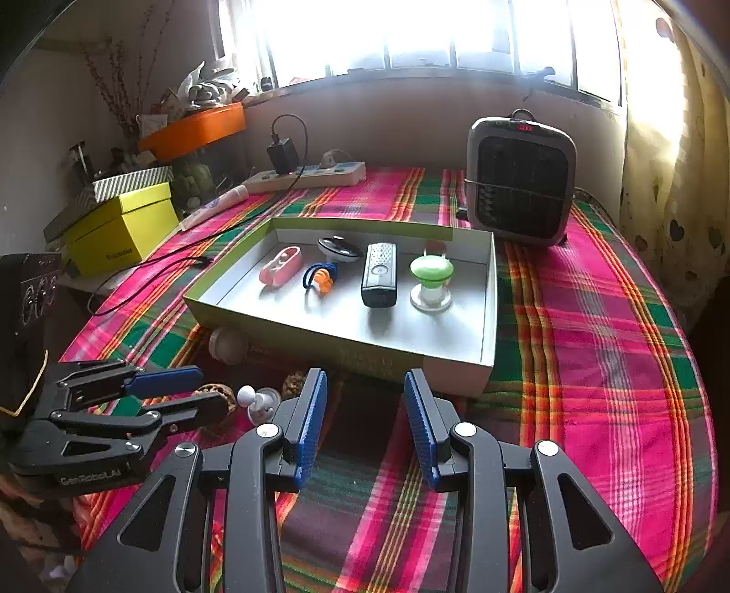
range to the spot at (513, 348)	7.0 inches
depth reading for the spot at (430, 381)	6.1 inches
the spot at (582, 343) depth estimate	6.6 inches
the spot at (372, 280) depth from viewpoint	8.4 inches
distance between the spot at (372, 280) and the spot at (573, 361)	6.5 inches
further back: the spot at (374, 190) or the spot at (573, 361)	the spot at (374, 190)
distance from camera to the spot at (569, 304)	7.8 inches
